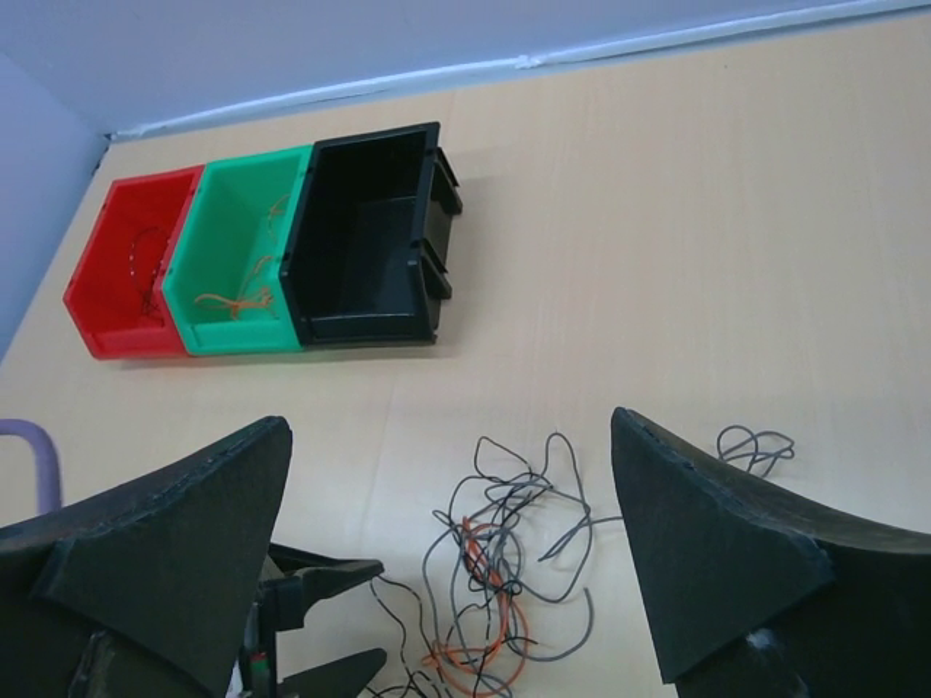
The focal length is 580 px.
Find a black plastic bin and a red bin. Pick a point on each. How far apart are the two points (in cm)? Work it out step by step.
Black plastic bin: pixel (364, 265), depth ≈ 53.2 cm
Red bin: pixel (114, 298), depth ≈ 57.1 cm
Gap across the image ≈ 26.0 cm
Depth gap = 57.1 − 53.2 = 3.9 cm
Distance = √(gap across the image² + depth gap²) = √(26.0² + 3.9²) = 26.3 cm
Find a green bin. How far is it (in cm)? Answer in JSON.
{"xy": [248, 243], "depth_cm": 58.6}
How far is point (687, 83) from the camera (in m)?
0.51
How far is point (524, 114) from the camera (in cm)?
55.6
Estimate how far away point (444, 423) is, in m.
0.44
